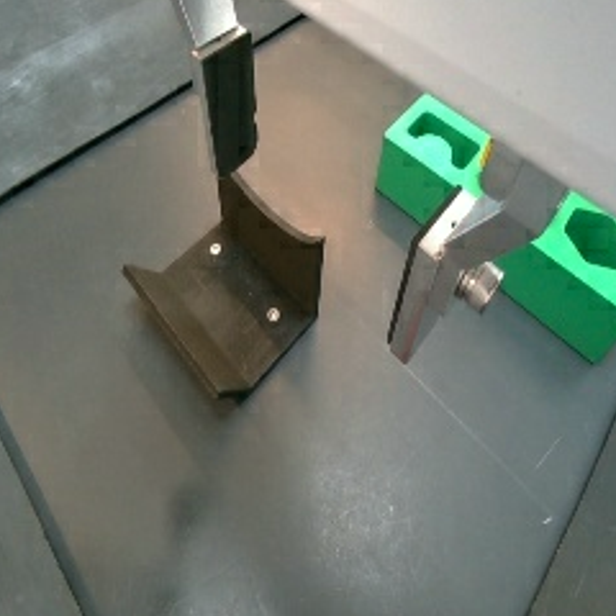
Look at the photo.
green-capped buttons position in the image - Not visible.
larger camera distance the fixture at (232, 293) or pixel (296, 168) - Pixel (296, 168).
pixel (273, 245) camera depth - 33.0cm.
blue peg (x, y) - No blue peg in this image.
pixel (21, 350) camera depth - 31.6cm.
